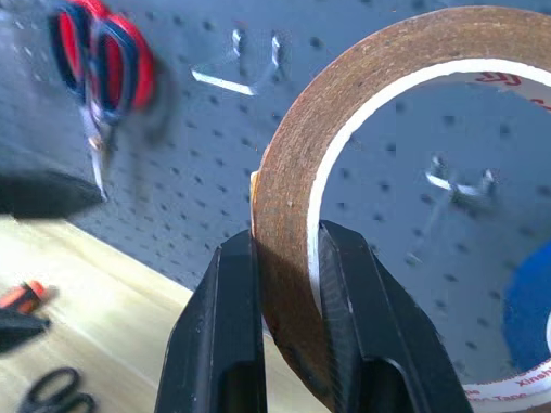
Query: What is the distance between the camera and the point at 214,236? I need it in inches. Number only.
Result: 15
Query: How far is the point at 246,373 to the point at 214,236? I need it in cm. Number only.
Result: 33
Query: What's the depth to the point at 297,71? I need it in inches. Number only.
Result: 10
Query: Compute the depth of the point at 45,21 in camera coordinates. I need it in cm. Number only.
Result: 36
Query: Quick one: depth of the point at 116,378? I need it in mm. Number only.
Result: 376
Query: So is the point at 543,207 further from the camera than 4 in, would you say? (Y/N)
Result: Y.
